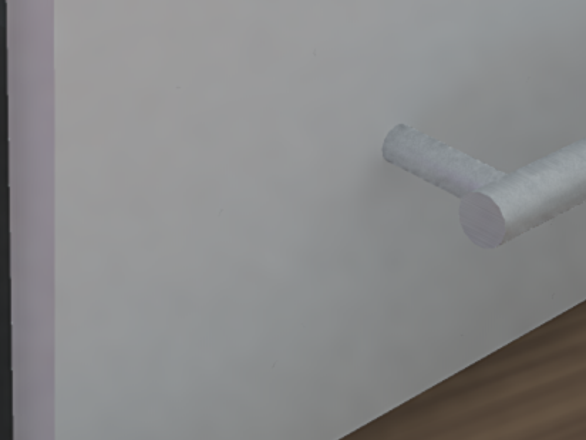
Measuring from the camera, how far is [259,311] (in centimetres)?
34.5

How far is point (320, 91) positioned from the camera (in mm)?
331

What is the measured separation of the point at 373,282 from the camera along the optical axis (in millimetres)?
368

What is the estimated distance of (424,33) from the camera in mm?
347

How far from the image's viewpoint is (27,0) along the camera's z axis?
28.0cm

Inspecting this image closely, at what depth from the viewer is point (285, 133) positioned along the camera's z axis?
328mm

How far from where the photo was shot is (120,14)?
0.286m

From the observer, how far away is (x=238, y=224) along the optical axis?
0.329 metres
